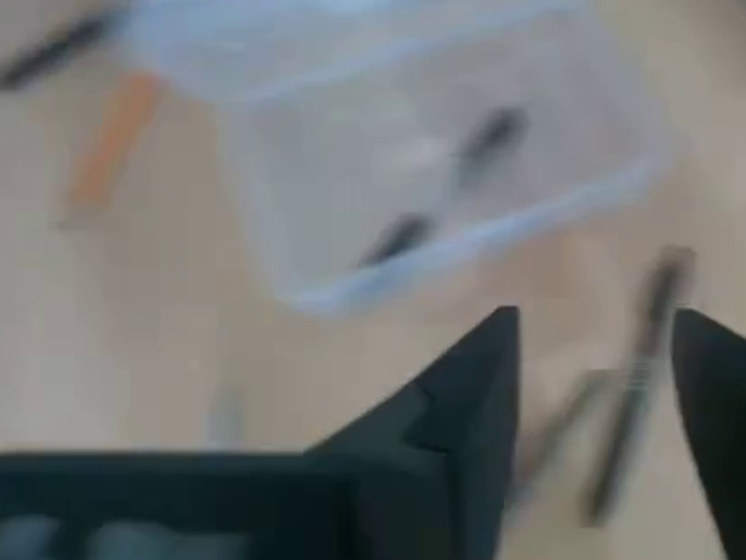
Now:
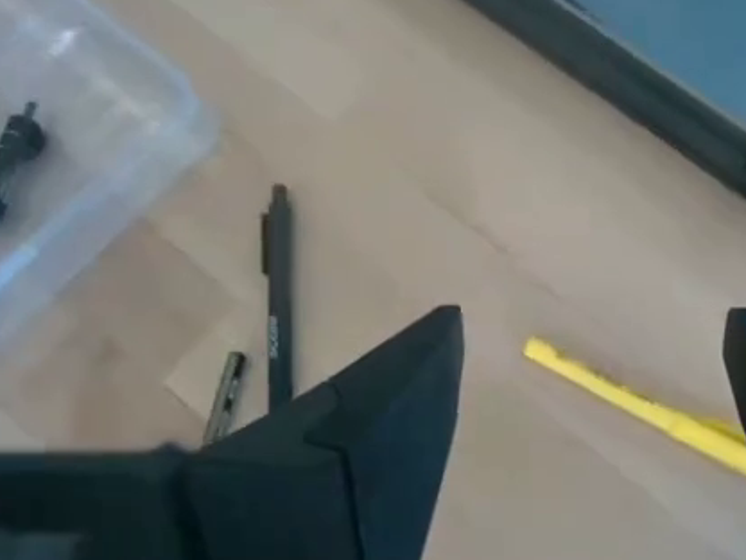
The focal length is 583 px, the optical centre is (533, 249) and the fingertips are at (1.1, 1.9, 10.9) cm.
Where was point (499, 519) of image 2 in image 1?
out of view
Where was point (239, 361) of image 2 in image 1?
[595, 380]
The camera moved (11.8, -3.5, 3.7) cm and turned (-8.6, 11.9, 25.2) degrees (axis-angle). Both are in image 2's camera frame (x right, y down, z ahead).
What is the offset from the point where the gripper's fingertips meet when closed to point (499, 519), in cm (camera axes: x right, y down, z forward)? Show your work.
Match in image 1: out of view, so can't triangulate
Depth ≈ 25.1 cm
Right of the camera = (x − centre x) × depth / focal length = (499 − 533) × 25.1 / 583 = -1.5 cm
Down from the camera = (y − centre y) × depth / focal length = (519 − 249) × 25.1 / 583 = 11.6 cm
Offset = (right, down, depth) − fingertips = (-1.5, 11.6, 25.1) − (1.1, 1.9, 10.9) = (-2.6, 9.7, 14.2) cm
Between the fingers? no
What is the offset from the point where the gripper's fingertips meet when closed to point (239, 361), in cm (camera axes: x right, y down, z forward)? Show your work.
Match in image 1: (595, 380)
Lens distortion: small
With the camera's turn undone = (595, 380) rotated by (8.6, -11.9, -25.2) degrees = (507, 281)
Shift in x = 507 − 239 = 268 px
Pixels from centre = 507 − 533 = -26 px
Depth = (focal length × move right − pixels from centre × move ahead) / shift = (583 × 11.8 − (-26) × 3.7) / 268 = (6879.4 − (-96.2)) / 268 = 6975.6 / 268 = 26.0 cm
Right of the camera = (x − centre x) × depth / focal length = (239 − 533) × 26.0 / 583 = -13.1 cm
Down from the camera = (y − centre y) × depth / focal length = (361 − 249) × 26.0 / 583 = 5.0 cm
Offset = (right, down, depth) − fingertips = (-13.1, 5.0, 26.0) − (1.1, 1.9, 10.9) = (-14.2, 3.1, 15.1) cm
Between the fingers? no
